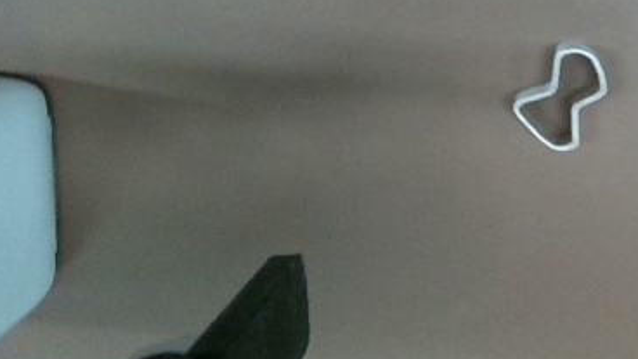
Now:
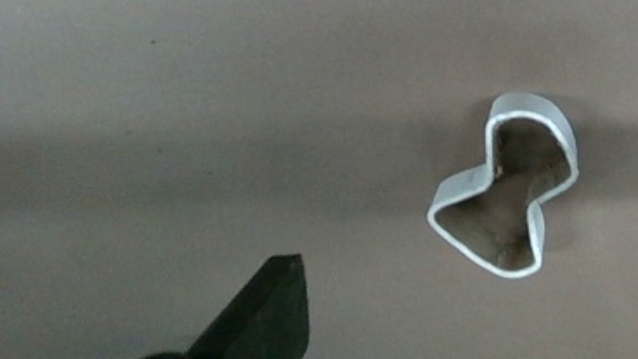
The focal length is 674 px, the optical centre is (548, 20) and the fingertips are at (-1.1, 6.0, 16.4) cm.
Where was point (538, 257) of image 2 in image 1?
[576, 139]
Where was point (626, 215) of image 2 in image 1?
[630, 120]
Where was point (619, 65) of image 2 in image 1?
[634, 31]
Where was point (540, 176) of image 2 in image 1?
[580, 92]
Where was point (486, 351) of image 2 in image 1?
[537, 197]
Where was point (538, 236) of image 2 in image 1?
[577, 126]
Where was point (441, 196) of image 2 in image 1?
[522, 97]
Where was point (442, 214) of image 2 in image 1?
[523, 107]
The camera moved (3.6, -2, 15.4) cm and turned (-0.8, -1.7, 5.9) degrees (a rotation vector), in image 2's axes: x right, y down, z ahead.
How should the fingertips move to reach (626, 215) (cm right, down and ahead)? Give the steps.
Same point in image 1: (630, 120)
Lens distortion: small
Corrected for the turn = (630, 120) rotated by (0.8, 1.7, -5.9) degrees = (660, 101)
Shift in y = 101 - 215 = -114 px
Pixels from centre = 101 - 20 = 81 px
Depth = (focal length * move down - pixels from centre * move ahead) / shift = (674 * (-2) - 81 * 15.4) / (-114) = (-1348 - 1247.4) / (-114) = -2595.4 / (-114) = 22.8 cm
Right of the camera = (x - centre x) * depth / focal length = (626 - 548) * 22.8 / 674 = 2.6 cm
Down from the camera = (y - centre y) * depth / focal length = (215 - 20) * 22.8 / 674 = 6.6 cm
From the fingertips = (right, down, depth) - fingertips = (2.6, 6.6, 22.8) - (-1.1, 6.0, 16.4) = (3.7, 0.6, 6.4) cm
Between the fingers? no
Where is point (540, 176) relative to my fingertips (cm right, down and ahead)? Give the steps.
Same point in image 1: (580, 92)
Lens distortion: small
Corrected for the turn = (580, 92) rotated by (0.8, 1.7, -5.9) degrees = (607, 78)
Shift in y = 78 - 176 = -98 px
Pixels from centre = 78 - 20 = 58 px
Depth = (focal length * move down - pixels from centre * move ahead) / shift = (674 * (-2) - 58 * 15.4) / (-98) = (-1348 - 893.2) / (-98) = -2241.2 / (-98) = 22.9 cm
Right of the camera = (x - centre x) * depth / focal length = (540 - 548) * 22.9 / 674 = -0.3 cm
Down from the camera = (y - centre y) * depth / focal length = (176 - 20) * 22.9 / 674 = 5.3 cm
From the fingertips = (right, down, depth) - fingertips = (-0.3, 5.3, 22.9) - (-1.1, 6.0, 16.4) = (0.8, -0.7, 6.5) cm
Between the fingers? no
